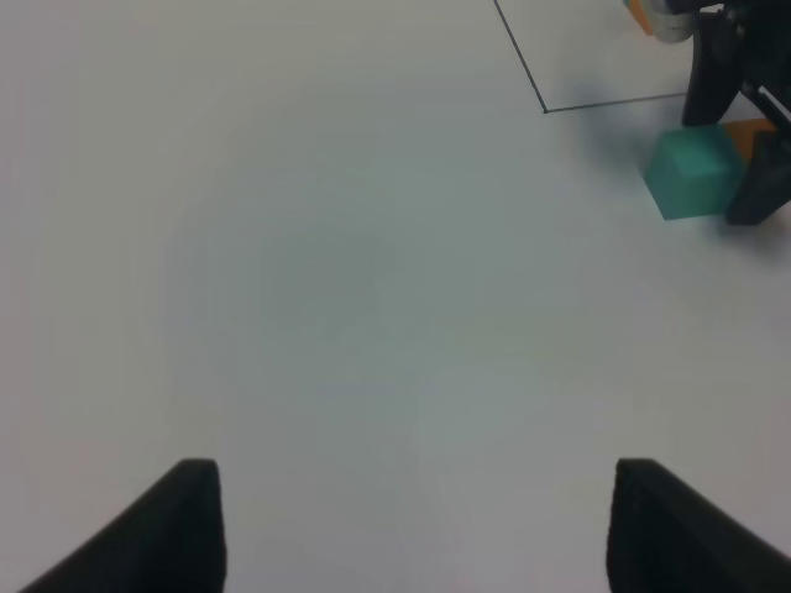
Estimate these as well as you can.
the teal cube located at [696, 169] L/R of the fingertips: right
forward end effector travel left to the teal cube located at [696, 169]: 35 centimetres
